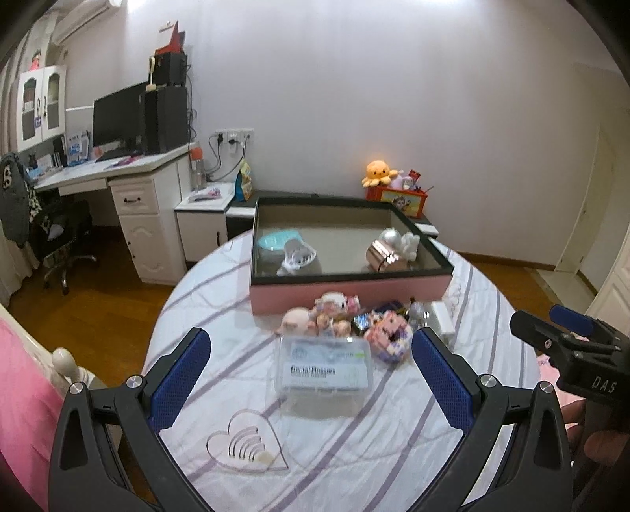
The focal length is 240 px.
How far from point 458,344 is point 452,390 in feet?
0.825

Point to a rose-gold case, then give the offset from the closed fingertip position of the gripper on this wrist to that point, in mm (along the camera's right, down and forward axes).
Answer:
(387, 256), offset (114, -38, 211)

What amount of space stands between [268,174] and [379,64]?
0.980 m

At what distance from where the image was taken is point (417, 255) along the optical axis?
393mm

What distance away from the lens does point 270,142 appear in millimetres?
1321

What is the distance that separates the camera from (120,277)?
1257 mm

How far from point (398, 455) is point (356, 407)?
0.216 feet

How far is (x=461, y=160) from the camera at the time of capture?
4.356 ft

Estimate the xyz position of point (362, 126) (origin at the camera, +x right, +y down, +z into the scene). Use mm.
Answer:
(317, -782, 1259)

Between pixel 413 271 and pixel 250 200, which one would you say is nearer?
pixel 413 271

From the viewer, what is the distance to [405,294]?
12.26 inches

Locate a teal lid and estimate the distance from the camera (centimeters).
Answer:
(278, 239), 35.8 centimeters

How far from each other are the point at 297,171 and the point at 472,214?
136.1 centimetres

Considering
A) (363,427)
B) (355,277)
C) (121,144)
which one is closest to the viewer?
(363,427)

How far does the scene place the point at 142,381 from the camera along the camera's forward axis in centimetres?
6.2

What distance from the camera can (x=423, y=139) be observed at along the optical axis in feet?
4.190

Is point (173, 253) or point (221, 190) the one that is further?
point (221, 190)

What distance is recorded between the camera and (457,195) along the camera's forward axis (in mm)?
1478

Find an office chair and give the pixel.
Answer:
[59,236]

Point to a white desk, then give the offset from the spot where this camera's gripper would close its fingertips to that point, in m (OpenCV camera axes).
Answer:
(130, 189), offset (-0.859, -0.369, 0.770)

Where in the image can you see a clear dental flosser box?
[325,368]

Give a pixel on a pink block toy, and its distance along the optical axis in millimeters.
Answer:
[388,335], 245 millimeters

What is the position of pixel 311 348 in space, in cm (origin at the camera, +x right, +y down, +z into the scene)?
(0.2, 8.3, 21.5)
